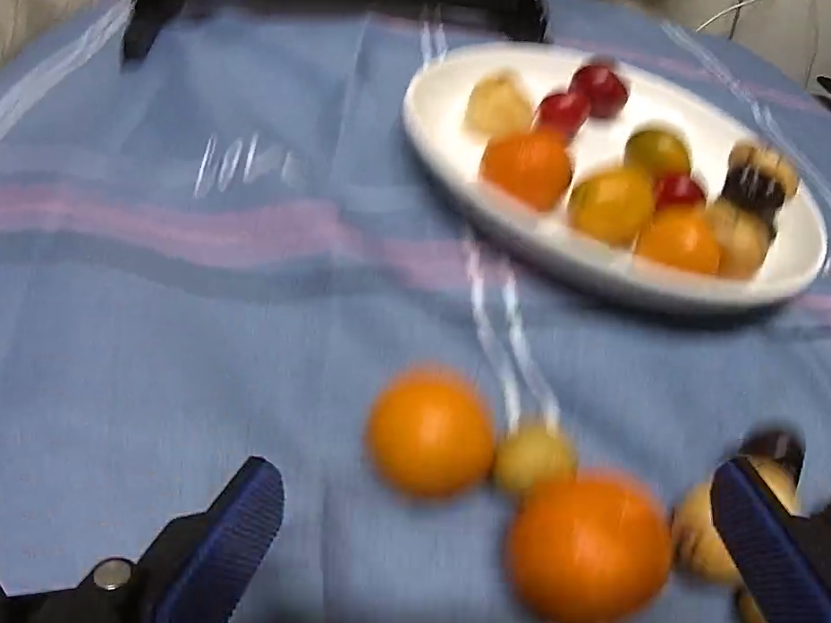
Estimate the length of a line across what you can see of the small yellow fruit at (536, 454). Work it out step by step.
Actual span ≈ 2.5 cm
Edges: (493, 472), (569, 442)
Span in the image = √((569 - 493)² + (472 - 442)²) = 82 px
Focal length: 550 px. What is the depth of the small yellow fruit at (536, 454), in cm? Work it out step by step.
Depth = focal length · actual span / span in the image = 550 · 2.5 / 82 = 16.8 cm
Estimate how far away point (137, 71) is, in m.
0.309
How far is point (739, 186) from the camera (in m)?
0.250
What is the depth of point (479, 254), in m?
0.243
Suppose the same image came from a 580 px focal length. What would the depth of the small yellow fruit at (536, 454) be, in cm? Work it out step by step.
Depth = focal length · actual span / span in the image = 580 · 2.5 / 82 = 17.7 cm
